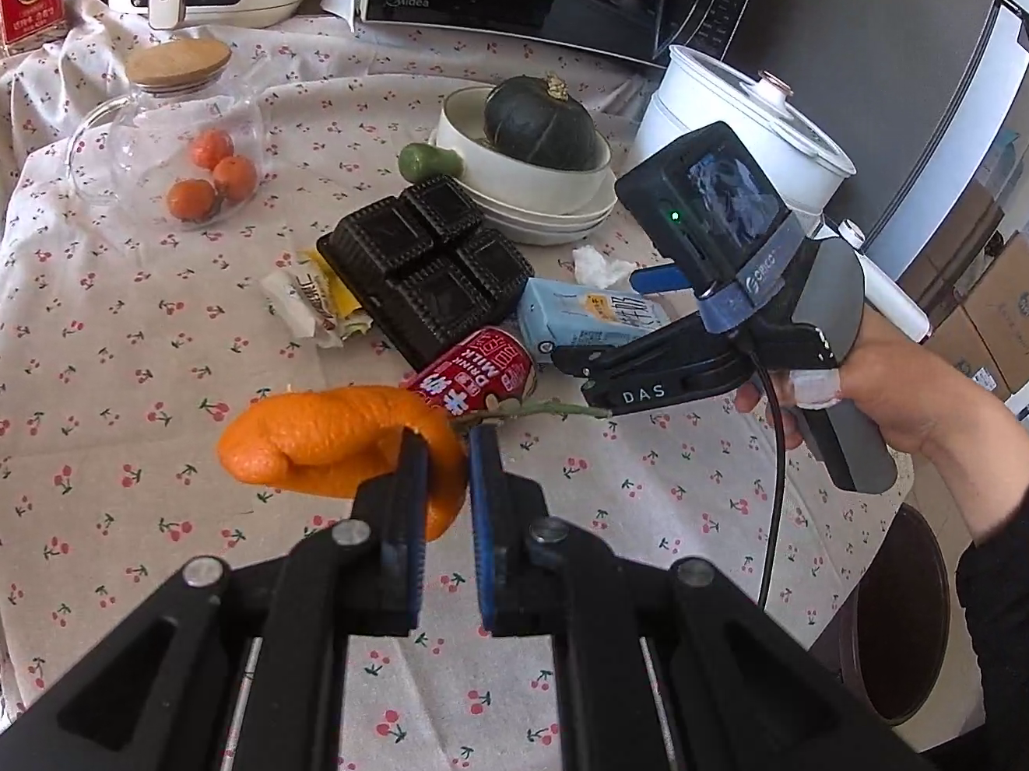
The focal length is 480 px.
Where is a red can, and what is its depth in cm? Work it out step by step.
Position in the image: (483, 372)
Edges: (451, 349), (493, 409)
Apparent span = sqrt((493 - 451)**2 + (409 - 349)**2) = 73 px
Physical span ~ 3.9 cm
Distance from the camera = focal length * physical span / apparent span = 480 * 3.9 / 73 = 25.6 cm
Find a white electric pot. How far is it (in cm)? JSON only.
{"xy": [700, 91], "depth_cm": 34.8}
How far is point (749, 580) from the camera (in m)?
0.226
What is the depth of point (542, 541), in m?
0.073
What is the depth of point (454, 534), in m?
0.235
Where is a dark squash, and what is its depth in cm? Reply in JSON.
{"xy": [535, 122], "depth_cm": 34.7}
